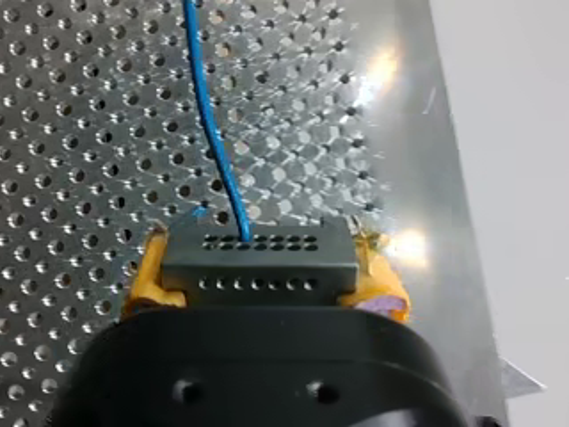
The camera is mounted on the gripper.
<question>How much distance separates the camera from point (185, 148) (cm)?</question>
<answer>32.1 centimetres</answer>
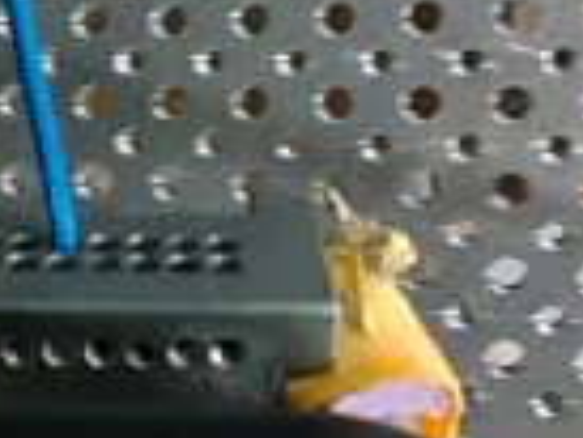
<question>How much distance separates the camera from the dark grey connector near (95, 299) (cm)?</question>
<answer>11.4 centimetres</answer>
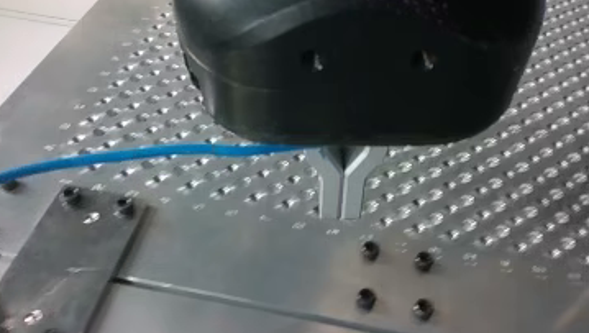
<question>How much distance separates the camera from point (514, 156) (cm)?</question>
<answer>34.9 centimetres</answer>
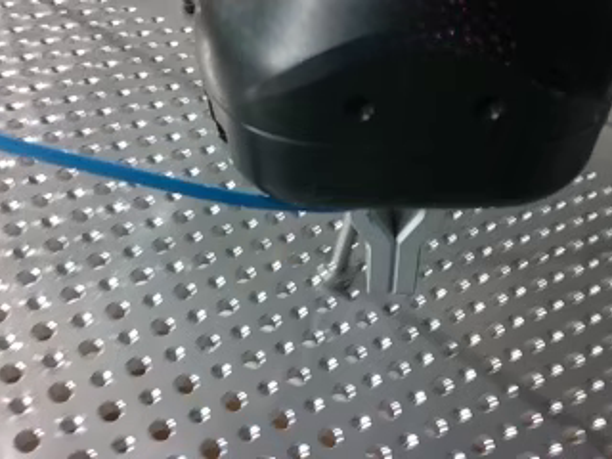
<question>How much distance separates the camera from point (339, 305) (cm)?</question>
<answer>26.8 centimetres</answer>
